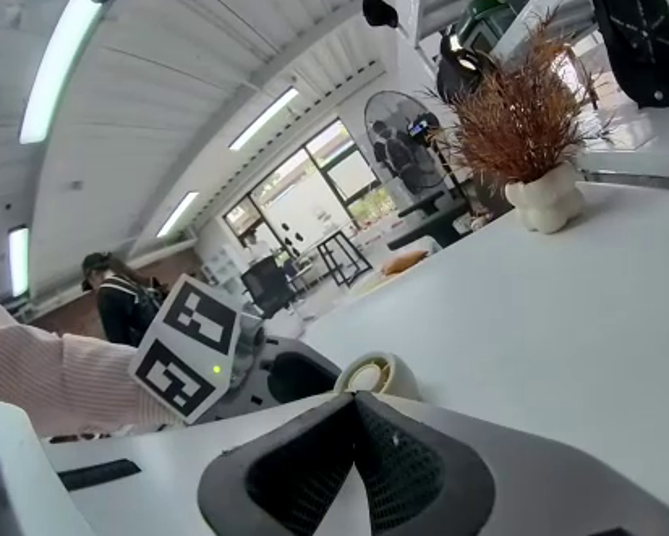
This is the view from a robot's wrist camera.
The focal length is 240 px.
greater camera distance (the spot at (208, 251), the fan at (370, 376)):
the spot at (208, 251)
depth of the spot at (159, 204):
3.27 metres
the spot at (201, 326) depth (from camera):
0.17 metres
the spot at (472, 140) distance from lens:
0.29 metres
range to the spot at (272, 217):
4.33 metres
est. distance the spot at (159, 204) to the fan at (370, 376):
4.21 metres
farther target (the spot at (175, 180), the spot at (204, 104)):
the spot at (175, 180)
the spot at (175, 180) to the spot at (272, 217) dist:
1.73 metres
